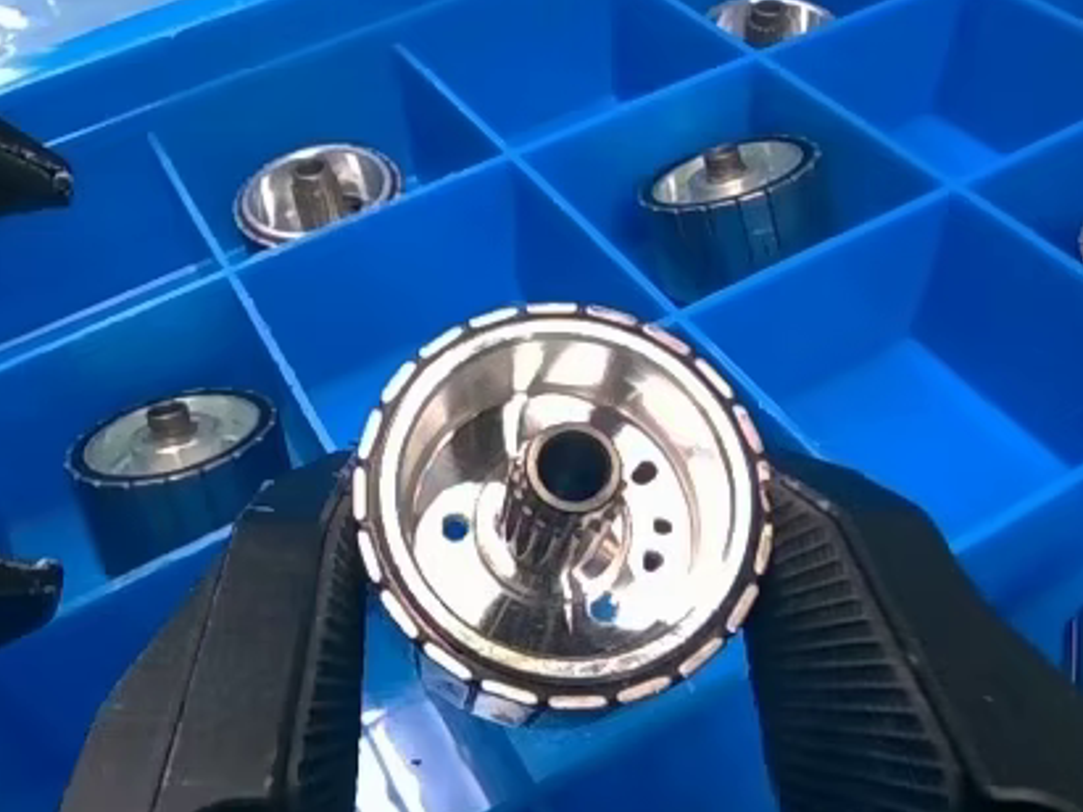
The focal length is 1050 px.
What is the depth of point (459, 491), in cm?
9.2
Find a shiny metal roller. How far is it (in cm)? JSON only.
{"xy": [557, 483], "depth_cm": 9.0}
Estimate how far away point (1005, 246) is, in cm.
16.0
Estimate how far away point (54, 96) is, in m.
0.18
